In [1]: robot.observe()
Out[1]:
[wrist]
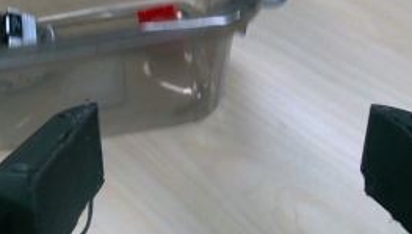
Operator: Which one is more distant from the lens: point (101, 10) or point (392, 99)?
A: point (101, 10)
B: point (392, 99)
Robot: A
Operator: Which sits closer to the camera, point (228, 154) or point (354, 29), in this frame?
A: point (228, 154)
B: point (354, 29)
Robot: A
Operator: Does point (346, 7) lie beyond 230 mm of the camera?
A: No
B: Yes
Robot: B
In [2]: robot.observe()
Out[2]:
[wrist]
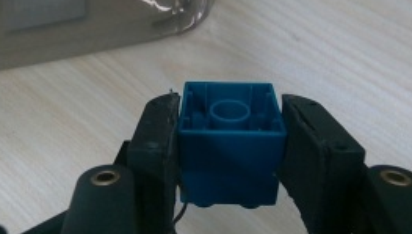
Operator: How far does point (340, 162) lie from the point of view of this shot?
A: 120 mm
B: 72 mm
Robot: B
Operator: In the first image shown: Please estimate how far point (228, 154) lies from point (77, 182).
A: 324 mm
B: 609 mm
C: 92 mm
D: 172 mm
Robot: D
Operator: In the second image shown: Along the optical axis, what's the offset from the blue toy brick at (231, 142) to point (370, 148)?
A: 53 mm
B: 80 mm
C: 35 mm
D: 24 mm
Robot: B
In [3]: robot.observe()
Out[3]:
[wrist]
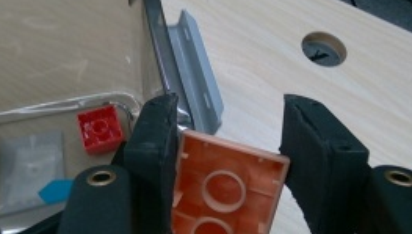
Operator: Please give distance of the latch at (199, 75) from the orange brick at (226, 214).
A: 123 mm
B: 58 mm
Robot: A
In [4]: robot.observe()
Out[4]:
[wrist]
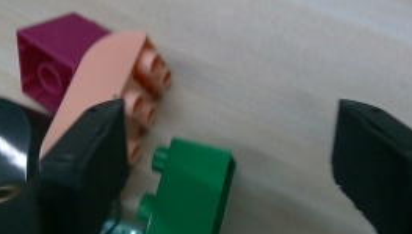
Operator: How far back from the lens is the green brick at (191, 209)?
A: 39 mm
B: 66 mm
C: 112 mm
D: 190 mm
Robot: C
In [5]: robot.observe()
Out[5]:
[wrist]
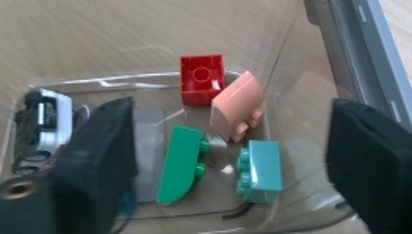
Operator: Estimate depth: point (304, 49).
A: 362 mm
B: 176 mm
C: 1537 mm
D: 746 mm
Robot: B
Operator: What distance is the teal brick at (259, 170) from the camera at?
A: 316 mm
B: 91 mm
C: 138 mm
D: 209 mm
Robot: D
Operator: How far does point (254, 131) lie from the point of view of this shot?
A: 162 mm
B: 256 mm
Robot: B
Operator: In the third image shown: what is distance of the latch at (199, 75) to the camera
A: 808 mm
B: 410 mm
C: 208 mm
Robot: C
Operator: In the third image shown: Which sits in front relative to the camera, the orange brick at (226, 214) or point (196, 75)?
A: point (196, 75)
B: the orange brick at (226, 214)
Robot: B
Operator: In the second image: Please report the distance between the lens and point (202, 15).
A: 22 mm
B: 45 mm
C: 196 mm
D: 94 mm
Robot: C
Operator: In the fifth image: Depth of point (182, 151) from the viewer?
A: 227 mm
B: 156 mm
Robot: A
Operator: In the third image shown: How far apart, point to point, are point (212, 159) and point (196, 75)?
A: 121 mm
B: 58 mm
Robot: A
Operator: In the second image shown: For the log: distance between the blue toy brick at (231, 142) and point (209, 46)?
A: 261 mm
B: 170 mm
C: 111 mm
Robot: C
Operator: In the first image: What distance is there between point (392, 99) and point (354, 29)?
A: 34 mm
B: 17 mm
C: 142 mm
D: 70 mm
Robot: D
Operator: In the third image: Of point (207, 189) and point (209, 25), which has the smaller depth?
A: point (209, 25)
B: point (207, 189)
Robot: B
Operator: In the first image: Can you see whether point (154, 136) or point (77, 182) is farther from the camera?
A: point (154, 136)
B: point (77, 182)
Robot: A
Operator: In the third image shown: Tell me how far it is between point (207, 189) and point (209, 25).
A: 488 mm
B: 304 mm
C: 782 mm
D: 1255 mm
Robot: B
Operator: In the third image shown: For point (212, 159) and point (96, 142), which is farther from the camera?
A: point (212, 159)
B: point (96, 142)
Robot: B
